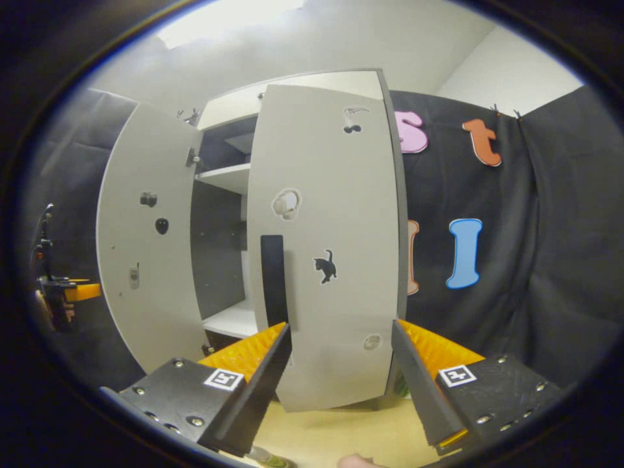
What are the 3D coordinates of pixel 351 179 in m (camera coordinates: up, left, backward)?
(0.109, -0.068, -0.347)

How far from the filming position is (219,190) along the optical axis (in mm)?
574

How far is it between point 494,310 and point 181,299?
3.791 ft

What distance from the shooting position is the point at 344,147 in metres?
0.34

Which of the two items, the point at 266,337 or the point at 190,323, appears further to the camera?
the point at 190,323

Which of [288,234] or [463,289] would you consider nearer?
[288,234]

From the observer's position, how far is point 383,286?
350 millimetres

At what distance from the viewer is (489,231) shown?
0.61 metres

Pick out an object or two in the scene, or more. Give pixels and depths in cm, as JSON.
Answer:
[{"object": "dark handle", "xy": [273, 270], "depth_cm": 31.7}]

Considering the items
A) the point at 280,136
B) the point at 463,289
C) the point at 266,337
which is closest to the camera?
the point at 266,337

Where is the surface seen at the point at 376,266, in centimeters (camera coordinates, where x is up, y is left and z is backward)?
(-6.5, -11.3, -35.2)

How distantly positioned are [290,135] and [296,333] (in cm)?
40.1

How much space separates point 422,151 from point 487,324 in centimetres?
91.6

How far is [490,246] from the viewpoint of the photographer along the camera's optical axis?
0.61 meters

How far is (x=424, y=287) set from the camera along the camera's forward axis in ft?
2.23

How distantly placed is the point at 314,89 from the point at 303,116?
84mm

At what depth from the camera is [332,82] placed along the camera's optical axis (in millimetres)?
395

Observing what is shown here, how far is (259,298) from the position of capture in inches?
12.51
